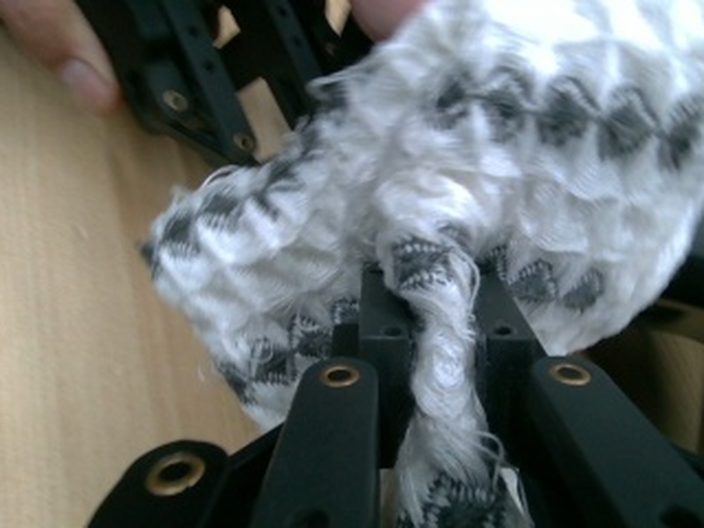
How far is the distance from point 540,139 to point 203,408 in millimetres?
142

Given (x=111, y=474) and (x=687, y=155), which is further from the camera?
(x=111, y=474)

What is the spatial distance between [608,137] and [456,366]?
53 millimetres

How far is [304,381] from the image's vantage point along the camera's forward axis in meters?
0.07

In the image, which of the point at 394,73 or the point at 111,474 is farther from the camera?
the point at 111,474

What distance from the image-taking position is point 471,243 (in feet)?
0.29

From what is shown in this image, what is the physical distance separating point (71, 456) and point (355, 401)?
133mm

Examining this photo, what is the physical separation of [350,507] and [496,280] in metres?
0.06

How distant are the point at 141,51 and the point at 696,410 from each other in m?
0.29

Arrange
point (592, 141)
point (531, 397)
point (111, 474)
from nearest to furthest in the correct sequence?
point (531, 397)
point (592, 141)
point (111, 474)

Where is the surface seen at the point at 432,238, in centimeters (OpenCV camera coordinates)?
(1.4, -0.4, 8.4)

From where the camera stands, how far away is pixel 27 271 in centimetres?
17.5

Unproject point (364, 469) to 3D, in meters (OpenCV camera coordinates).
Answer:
(0.001, 0.023, 0.053)

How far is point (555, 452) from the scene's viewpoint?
59 mm

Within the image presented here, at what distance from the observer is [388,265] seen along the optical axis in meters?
0.09

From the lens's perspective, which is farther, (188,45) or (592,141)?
(188,45)

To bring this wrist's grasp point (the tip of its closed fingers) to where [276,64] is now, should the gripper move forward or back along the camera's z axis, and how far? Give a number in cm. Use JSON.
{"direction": "forward", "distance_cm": 6.7}

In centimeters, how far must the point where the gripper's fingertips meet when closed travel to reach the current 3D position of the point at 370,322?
3.4

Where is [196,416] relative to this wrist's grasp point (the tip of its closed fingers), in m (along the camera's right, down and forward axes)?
(-0.070, 0.047, 0.058)

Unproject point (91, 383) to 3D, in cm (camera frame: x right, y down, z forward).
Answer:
(-8.6, 4.0, 16.5)

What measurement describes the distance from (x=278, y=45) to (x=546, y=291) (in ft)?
0.43

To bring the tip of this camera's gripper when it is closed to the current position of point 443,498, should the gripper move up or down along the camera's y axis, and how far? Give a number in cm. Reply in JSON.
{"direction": "down", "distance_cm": 3.0}

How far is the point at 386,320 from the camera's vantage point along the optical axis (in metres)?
0.08

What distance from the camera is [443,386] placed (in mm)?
76

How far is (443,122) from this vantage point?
3.42 inches

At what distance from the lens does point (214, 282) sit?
0.10 metres

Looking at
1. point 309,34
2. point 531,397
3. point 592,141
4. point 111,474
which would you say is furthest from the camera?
point 309,34
